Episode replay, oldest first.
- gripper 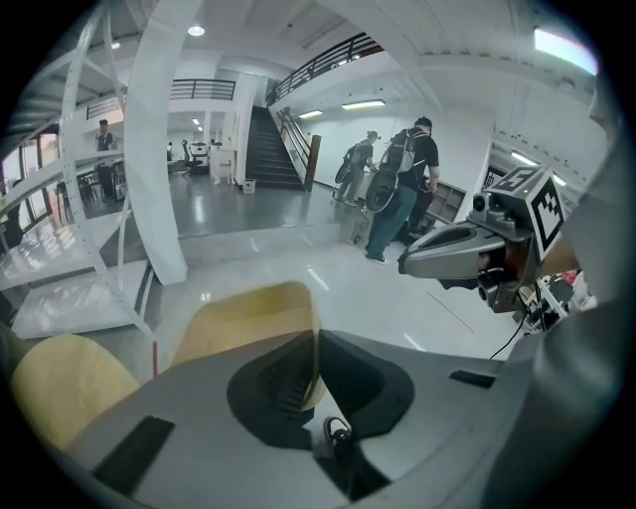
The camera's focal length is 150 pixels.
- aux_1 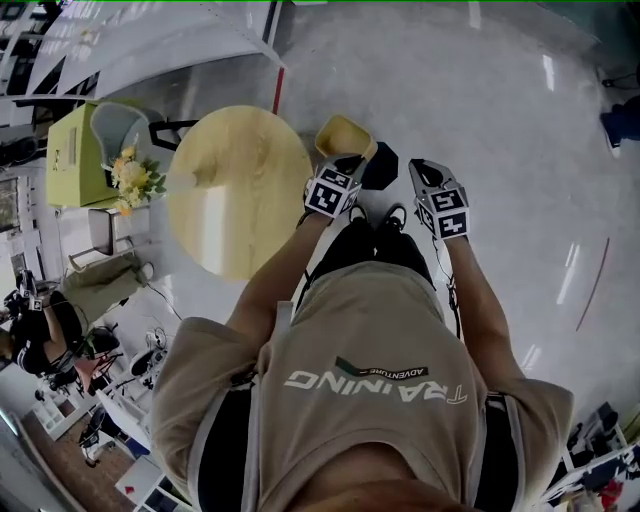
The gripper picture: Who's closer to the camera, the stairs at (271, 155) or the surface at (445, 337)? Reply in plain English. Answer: The surface at (445, 337), I think.
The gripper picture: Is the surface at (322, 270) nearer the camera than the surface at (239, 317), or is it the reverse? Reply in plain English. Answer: The surface at (239, 317).
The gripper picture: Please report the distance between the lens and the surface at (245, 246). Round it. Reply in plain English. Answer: It's 1.4 metres away.
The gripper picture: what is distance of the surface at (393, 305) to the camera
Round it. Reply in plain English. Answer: Around 1.3 metres.
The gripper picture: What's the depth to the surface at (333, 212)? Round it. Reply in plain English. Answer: Roughly 2.3 metres from the viewpoint.
